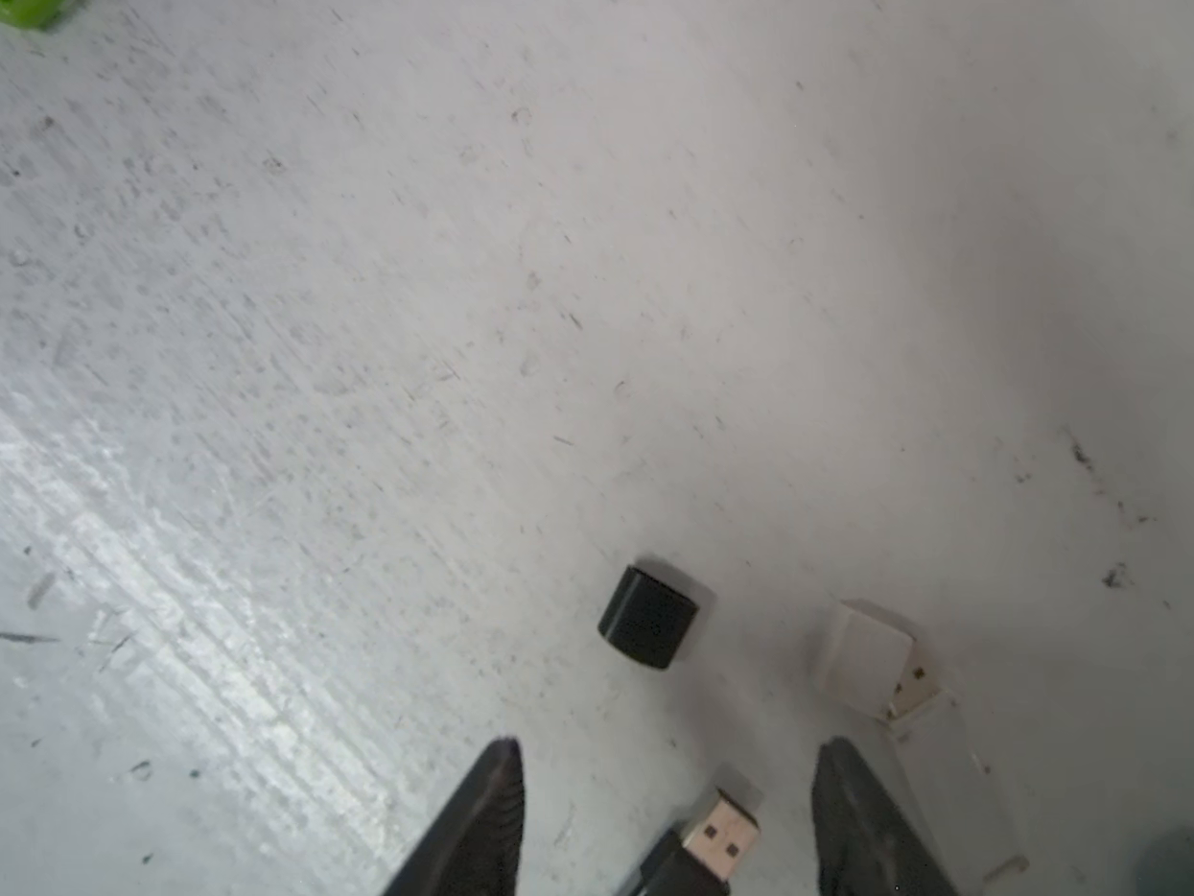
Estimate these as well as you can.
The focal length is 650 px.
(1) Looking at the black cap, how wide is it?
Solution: The black cap has a width of 0.6 inches.
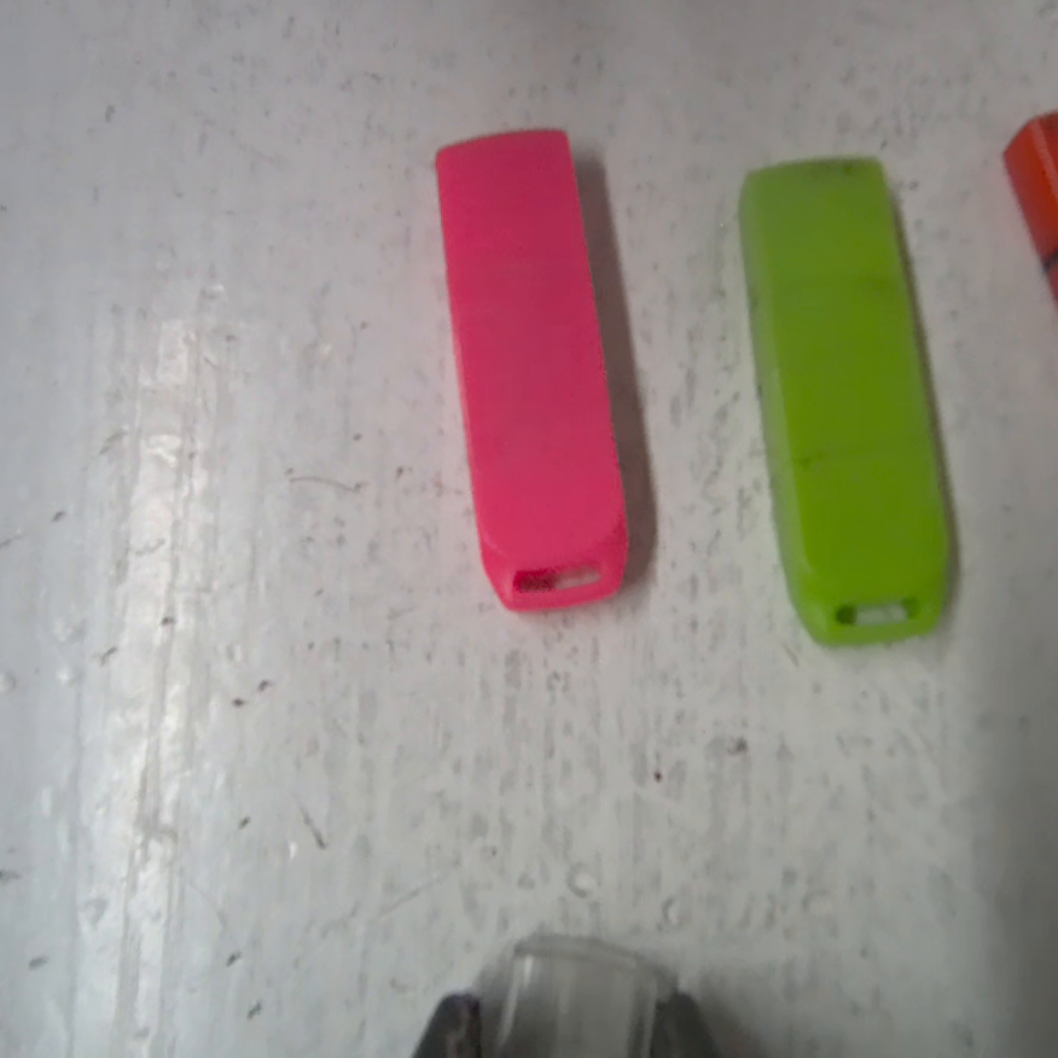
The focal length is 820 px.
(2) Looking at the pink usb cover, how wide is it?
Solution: The pink usb cover has a width of 0.7 inches.
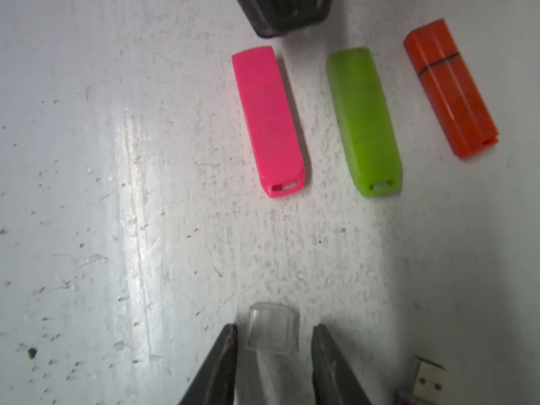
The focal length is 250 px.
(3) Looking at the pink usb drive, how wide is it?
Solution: The pink usb drive has a width of 0.7 inches.
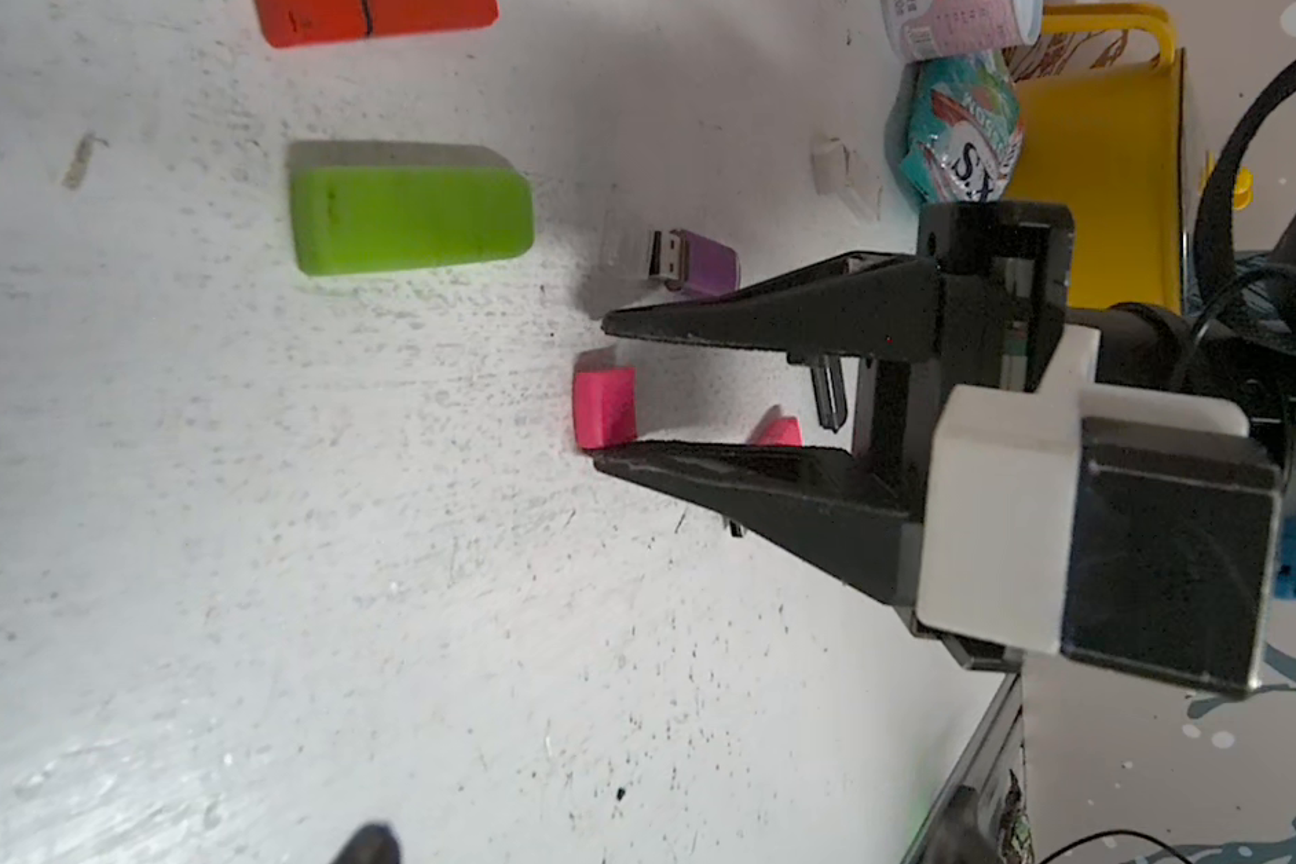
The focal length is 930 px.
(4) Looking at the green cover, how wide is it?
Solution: The green cover has a width of 0.7 inches.
